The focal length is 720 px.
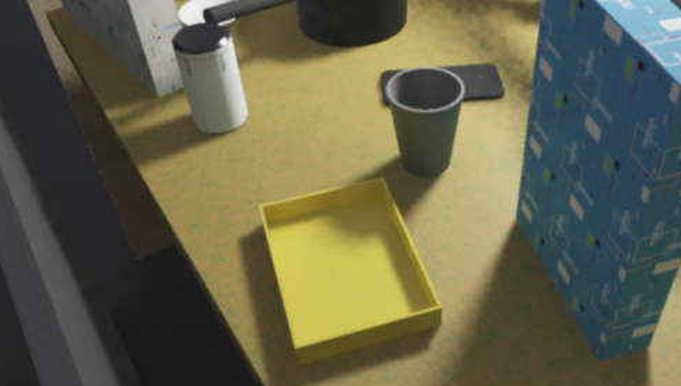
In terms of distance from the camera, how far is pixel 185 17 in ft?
3.630

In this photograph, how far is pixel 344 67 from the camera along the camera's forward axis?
1.000 m

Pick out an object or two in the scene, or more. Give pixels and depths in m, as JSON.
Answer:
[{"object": "can", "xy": [210, 77], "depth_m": 0.851}, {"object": "tray", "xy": [347, 270], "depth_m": 0.727}]

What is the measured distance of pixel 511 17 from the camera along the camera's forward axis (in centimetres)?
107.0

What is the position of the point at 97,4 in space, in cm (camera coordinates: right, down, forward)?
(-31.8, -24.9, 99.9)

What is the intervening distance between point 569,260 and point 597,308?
56mm

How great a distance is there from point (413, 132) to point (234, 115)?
244mm

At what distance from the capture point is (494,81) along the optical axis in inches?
36.89

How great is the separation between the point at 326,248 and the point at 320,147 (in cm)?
16.9

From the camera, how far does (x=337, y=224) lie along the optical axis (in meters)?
0.776

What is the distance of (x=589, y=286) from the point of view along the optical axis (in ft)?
2.003

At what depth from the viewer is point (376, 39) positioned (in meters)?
1.035

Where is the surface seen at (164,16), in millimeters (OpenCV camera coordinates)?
(-214, -218, 920)

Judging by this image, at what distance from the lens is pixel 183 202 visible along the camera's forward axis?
826 mm
